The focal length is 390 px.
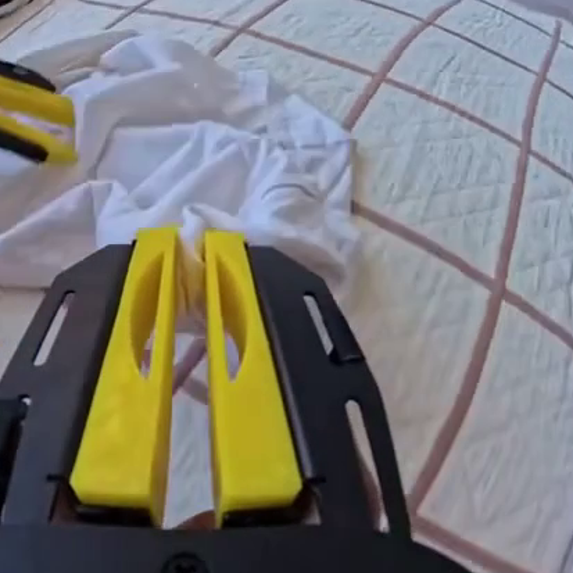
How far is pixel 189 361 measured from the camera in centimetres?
25.3

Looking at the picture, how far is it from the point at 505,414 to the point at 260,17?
1.737ft

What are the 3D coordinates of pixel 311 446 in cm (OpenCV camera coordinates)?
(0.5, 2.9, 6.9)

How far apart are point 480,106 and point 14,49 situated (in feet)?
2.116

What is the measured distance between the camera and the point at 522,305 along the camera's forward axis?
0.313 m

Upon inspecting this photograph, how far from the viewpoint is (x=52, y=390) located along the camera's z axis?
0.214ft

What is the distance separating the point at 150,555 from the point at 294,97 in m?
0.407

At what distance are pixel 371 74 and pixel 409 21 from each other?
0.174 metres

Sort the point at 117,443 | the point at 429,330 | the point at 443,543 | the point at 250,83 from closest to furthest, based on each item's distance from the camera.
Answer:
the point at 117,443, the point at 443,543, the point at 429,330, the point at 250,83

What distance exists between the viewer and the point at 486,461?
257mm

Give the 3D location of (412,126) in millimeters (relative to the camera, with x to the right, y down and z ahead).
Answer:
(137, -162, 384)

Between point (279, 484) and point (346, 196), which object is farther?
point (346, 196)

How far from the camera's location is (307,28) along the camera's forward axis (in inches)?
17.73

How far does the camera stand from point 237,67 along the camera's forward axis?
401mm

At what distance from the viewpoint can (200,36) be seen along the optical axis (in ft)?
1.403

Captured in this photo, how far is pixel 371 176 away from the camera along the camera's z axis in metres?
0.350

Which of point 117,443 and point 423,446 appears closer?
point 117,443

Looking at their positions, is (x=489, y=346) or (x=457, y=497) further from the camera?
(x=489, y=346)

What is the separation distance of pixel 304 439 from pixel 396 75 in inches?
18.25

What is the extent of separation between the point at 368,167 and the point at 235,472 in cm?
33.4

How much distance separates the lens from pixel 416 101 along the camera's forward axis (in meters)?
0.404

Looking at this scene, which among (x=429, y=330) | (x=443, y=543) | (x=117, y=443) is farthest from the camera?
(x=429, y=330)

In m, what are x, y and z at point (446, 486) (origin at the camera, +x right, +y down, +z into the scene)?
(0.118, 0.137, 0.248)
